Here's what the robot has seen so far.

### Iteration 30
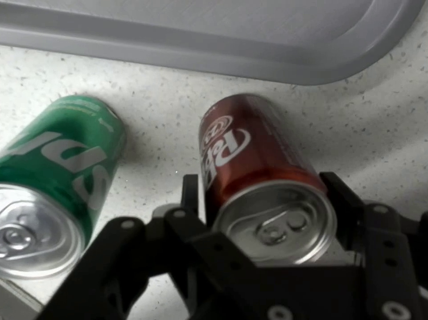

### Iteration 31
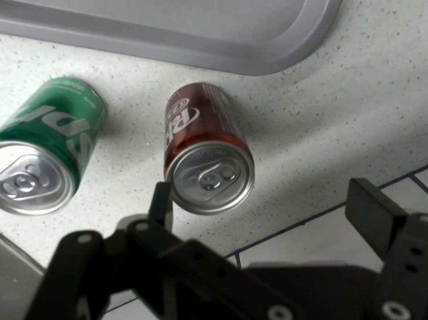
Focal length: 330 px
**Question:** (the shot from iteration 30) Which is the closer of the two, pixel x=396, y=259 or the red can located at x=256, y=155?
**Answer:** Going with pixel x=396, y=259.

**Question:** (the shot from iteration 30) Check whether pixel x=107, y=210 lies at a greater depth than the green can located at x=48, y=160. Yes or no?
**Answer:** Yes

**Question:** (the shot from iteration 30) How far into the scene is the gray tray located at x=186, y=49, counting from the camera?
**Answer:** That's 186 millimetres.

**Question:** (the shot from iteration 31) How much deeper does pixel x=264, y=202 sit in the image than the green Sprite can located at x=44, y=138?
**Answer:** About 171 millimetres further away.

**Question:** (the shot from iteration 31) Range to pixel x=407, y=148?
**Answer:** Around 331 millimetres.

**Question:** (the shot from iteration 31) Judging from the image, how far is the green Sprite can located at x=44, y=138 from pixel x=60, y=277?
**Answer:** Somewhere around 113 millimetres.

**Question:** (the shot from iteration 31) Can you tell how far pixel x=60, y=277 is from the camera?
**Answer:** Around 86 millimetres.

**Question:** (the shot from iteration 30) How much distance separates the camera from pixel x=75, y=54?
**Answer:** About 181 millimetres from the camera.

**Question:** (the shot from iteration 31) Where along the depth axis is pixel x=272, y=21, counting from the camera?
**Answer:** Pixel x=272, y=21 sits about 249 millimetres away.

